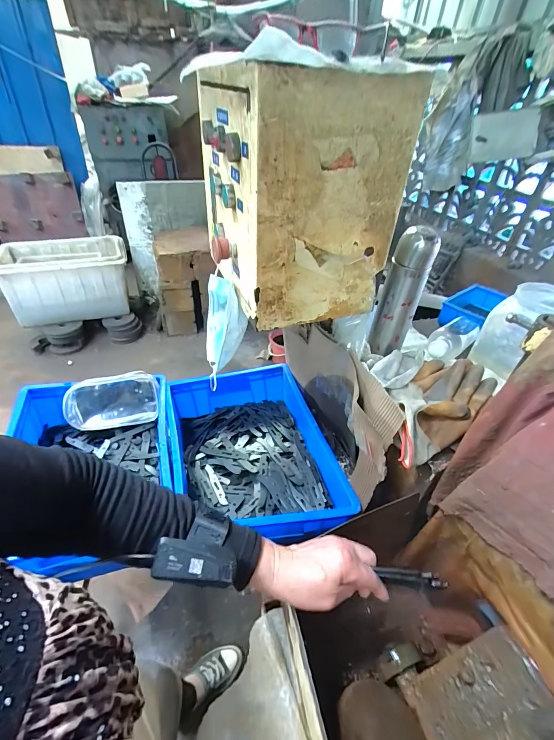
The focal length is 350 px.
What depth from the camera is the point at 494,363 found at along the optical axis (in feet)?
2.228

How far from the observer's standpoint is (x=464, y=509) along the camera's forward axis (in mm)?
419

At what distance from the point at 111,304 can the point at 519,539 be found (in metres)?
2.197

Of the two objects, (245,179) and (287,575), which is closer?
(287,575)

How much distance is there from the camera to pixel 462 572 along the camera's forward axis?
1.467 feet

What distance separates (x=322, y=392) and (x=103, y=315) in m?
1.842

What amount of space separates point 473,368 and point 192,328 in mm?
1958

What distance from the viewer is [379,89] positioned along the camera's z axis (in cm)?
38.7

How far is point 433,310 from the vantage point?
927 millimetres

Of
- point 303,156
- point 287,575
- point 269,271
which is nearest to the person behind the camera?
point 287,575

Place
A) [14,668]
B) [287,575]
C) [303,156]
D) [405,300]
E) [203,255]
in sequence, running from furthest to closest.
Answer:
[203,255] → [405,300] → [303,156] → [287,575] → [14,668]

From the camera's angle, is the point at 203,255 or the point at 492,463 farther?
the point at 203,255

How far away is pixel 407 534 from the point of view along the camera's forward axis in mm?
520

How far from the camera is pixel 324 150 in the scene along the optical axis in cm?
39.7

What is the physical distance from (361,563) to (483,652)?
0.566 feet

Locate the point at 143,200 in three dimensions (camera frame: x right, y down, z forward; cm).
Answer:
(-78.4, -98.2, 206.5)

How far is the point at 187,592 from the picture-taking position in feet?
3.685

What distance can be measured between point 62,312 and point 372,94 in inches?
81.70

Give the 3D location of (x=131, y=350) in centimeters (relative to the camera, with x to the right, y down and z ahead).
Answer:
(-89.2, -11.8, 213.7)

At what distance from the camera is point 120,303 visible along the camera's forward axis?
2.129m

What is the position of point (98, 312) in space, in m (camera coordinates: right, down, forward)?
(-1.080, -0.342, 2.107)

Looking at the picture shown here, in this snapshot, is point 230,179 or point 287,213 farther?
point 230,179

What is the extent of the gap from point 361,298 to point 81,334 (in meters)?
2.050
